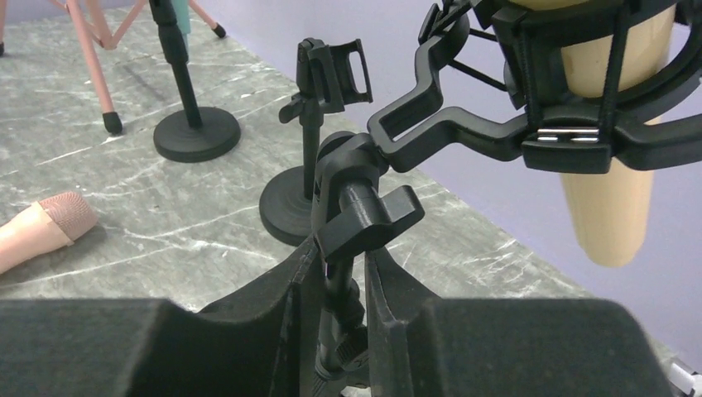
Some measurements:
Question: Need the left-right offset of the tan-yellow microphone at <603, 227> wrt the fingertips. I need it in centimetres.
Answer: About 11.9 cm right.

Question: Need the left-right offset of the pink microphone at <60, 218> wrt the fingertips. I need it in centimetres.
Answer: About 26.7 cm left.

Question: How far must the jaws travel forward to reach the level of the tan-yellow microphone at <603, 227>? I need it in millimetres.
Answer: Approximately 13 mm.

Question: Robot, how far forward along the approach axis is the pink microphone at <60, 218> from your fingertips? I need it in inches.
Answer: Approx. 4.4 in.

